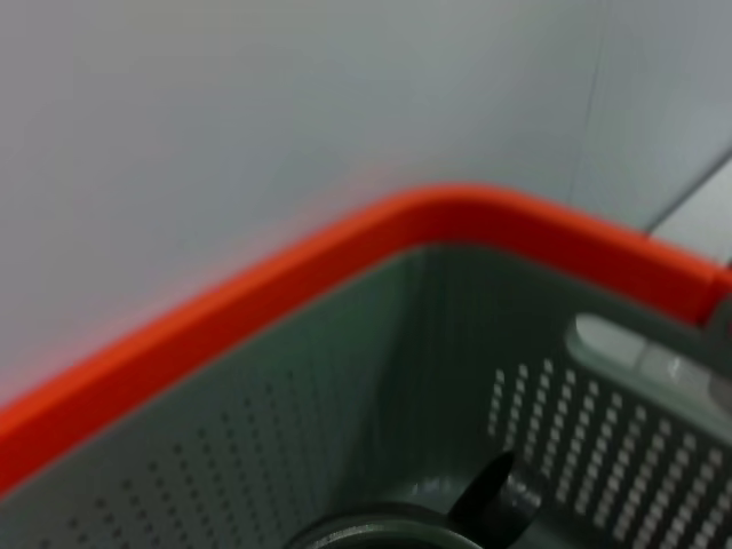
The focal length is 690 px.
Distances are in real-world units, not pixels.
- Euclidean the point at (34, 183)–the point at (693, 318): 8.1 in
- the point at (526, 333) depth (from camera): 11.4 in
- the point at (63, 112) to the point at (526, 333) dist: 7.6 in
- the point at (520, 406)-the point at (492, 189) closer to camera: the point at (492, 189)
- the point at (63, 112) depth from viewpoint: 6.9 in
